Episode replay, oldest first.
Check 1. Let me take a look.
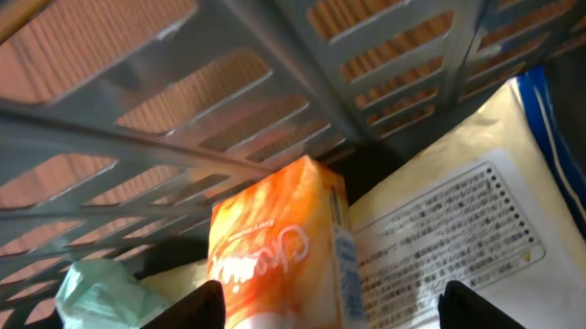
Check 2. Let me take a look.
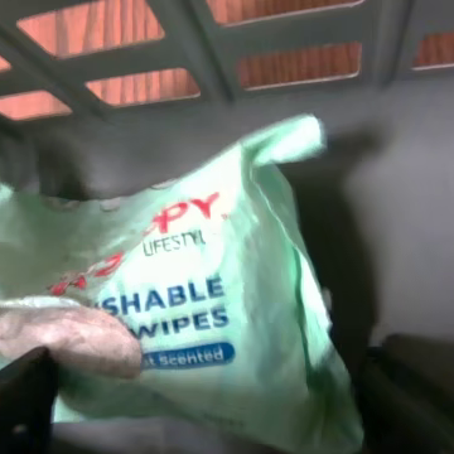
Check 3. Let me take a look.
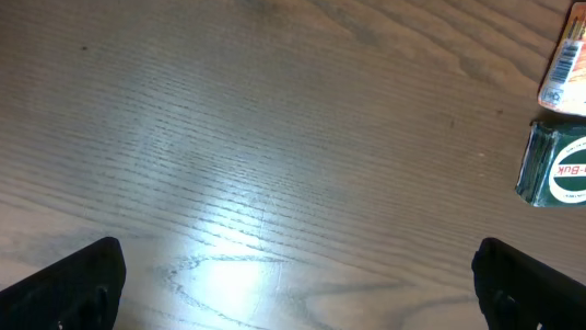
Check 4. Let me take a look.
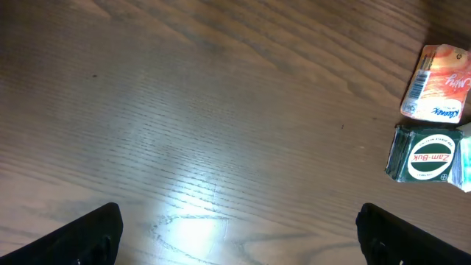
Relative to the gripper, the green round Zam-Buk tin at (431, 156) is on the right.
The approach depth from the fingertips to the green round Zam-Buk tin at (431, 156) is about 155 millimetres.
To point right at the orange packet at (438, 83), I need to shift 200 millimetres right and 13 millimetres up.
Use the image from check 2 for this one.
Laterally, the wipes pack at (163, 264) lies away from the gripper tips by 7 millimetres left.
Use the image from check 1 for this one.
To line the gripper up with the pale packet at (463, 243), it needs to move 45 millimetres right.
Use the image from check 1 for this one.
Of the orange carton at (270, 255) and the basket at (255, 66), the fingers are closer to the orange carton.
